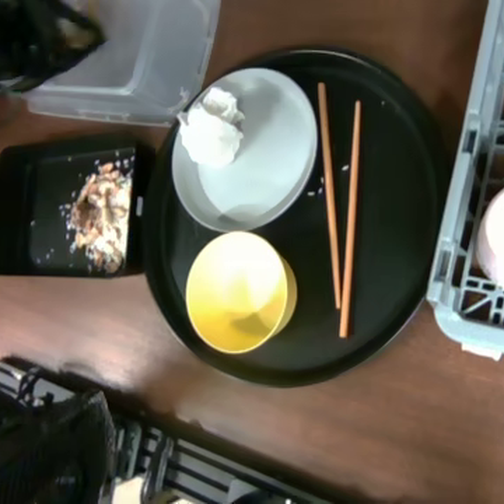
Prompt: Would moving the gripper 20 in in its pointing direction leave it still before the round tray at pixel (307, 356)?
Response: nope

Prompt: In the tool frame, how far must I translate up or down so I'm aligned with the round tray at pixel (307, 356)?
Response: down by 8.7 in

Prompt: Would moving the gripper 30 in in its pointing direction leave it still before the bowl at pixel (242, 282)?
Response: nope

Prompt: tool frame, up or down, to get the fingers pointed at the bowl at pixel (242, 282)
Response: down

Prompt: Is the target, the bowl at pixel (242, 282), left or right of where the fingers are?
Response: left

